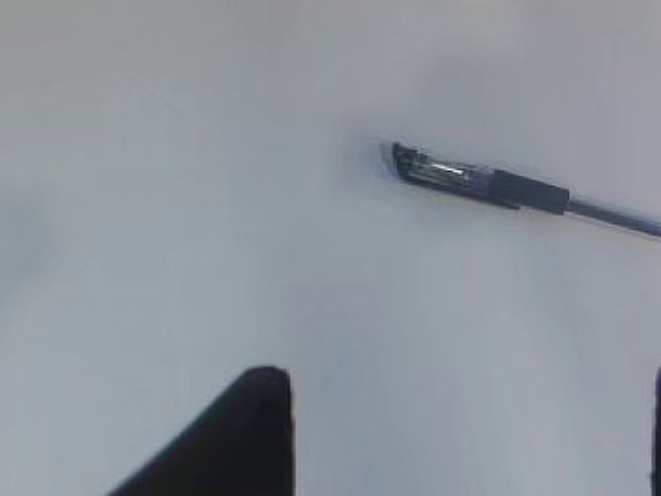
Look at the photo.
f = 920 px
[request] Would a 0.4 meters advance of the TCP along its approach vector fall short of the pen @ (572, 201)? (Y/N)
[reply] N
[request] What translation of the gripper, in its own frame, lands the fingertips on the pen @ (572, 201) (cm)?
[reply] Right by 3.9 centimeters, then down by 5.7 centimeters, then forward by 22.2 centimeters
